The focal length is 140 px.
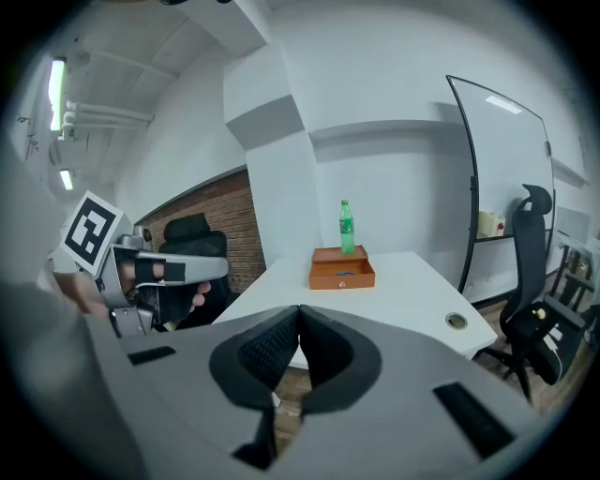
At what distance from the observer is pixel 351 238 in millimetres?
598

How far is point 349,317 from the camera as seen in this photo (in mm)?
83

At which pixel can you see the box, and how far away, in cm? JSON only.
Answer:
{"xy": [342, 270], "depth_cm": 60.1}

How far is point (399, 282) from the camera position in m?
0.439

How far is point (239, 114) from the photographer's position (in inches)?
22.61

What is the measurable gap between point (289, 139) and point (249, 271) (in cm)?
111.3

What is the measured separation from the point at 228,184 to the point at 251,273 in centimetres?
82.4

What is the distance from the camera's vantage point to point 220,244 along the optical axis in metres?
0.872

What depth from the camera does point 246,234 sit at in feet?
3.840

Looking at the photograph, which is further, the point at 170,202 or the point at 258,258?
the point at 170,202

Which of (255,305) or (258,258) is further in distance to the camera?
(258,258)

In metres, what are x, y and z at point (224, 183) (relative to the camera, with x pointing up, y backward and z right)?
(0.470, -1.099, -0.642)

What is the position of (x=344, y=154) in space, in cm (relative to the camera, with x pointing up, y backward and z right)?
(52.5, -79.3, 28.8)

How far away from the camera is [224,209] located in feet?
3.839

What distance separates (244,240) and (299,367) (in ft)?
3.584

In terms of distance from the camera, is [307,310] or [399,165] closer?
[307,310]

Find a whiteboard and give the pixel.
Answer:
(497, 178)

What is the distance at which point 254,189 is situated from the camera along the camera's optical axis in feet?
2.736

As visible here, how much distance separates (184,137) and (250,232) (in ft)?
3.820
